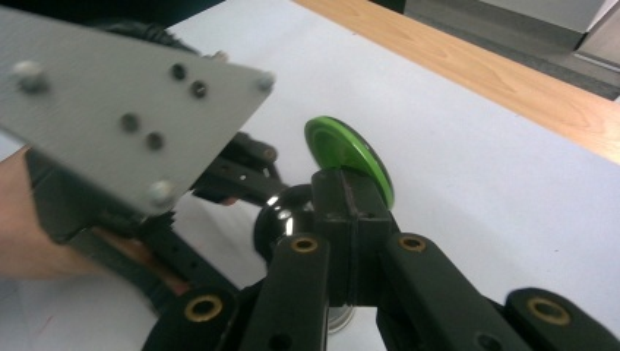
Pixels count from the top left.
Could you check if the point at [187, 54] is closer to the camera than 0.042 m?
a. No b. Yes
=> a. No
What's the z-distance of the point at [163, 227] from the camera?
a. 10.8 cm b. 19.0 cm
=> a. 10.8 cm
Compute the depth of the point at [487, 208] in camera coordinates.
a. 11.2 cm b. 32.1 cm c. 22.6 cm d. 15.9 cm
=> c. 22.6 cm
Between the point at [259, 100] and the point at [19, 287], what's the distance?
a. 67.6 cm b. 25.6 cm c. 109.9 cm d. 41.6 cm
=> b. 25.6 cm
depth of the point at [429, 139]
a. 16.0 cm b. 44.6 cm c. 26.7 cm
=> c. 26.7 cm
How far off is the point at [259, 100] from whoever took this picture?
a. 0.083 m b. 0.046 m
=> a. 0.083 m
